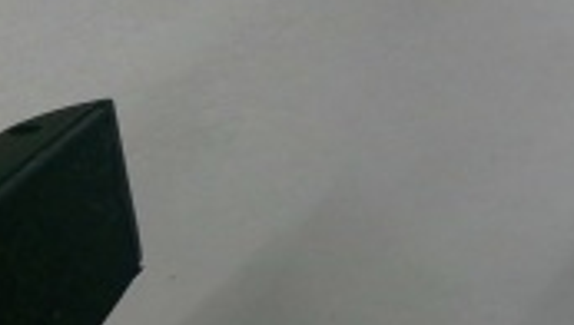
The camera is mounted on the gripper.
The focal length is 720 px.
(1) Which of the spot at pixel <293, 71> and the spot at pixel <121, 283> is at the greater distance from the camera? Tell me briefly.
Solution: The spot at pixel <293, 71>, by depth.
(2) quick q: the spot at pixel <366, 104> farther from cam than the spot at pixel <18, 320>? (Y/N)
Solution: Y.
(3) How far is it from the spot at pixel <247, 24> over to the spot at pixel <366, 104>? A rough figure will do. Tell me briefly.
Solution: Close to 31 mm.
